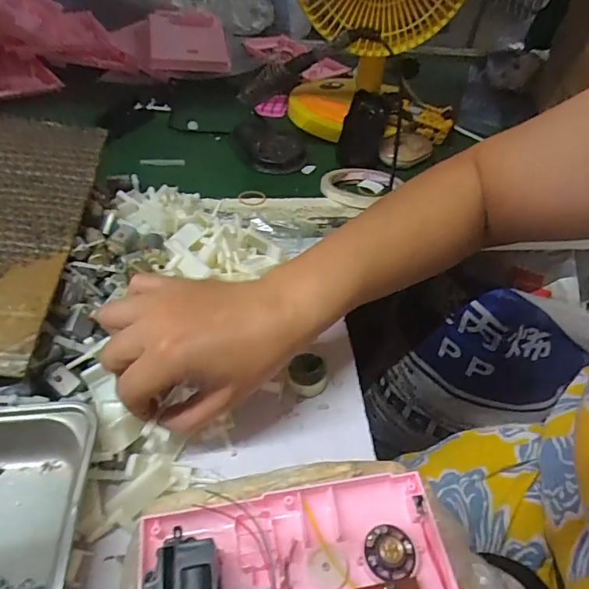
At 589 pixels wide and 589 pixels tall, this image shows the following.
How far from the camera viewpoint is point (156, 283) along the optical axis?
0.297m

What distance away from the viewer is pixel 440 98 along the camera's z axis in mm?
798

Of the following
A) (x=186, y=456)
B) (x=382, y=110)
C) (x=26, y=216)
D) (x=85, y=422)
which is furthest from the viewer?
(x=382, y=110)

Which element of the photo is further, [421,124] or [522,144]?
[421,124]

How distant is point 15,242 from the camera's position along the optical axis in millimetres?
339

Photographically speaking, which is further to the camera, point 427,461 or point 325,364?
point 427,461

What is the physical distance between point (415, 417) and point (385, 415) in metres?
0.076

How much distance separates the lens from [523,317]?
2.032ft

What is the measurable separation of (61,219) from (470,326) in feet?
1.859

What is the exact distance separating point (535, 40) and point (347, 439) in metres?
0.931

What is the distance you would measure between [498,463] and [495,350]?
0.309 m

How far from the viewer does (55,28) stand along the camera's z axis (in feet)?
2.327

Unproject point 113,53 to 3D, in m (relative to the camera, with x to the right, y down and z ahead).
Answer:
(-0.296, -0.394, 0.734)

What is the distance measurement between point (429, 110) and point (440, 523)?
582 mm

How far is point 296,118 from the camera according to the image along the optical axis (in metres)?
0.665

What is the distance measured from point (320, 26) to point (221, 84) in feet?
0.693

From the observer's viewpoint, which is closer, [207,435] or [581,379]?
[207,435]

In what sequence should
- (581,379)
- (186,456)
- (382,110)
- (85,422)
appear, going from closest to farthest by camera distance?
1. (85,422)
2. (186,456)
3. (581,379)
4. (382,110)

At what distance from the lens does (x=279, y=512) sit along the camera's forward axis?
0.871 feet

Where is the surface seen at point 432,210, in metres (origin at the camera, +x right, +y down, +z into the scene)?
(0.104, -0.063, 0.339)

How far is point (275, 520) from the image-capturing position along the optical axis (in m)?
0.263

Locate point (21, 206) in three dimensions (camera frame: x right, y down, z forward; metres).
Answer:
(-0.220, -0.071, 0.362)

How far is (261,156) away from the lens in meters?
0.575
